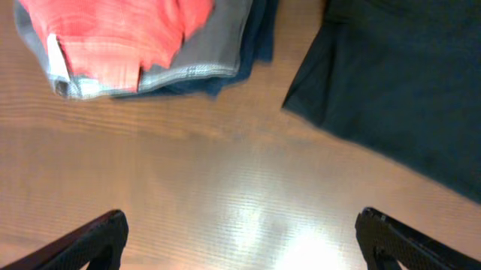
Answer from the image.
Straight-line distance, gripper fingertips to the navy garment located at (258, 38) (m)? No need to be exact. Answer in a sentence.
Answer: Distance from the claw tips to the navy garment located at (258, 38) is estimated at 0.23 meters.
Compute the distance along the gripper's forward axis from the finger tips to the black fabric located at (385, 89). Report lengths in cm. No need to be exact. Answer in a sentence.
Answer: The approach depth from the fingertips to the black fabric located at (385, 89) is about 21 centimeters.
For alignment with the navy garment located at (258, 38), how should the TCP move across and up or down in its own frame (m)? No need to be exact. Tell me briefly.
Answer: You'd move 0.02 meters right and 0.05 meters up.
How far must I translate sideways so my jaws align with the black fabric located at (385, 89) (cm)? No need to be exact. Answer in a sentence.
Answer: Laterally, the black fabric located at (385, 89) lies away from the gripper tips by 17 centimeters right.
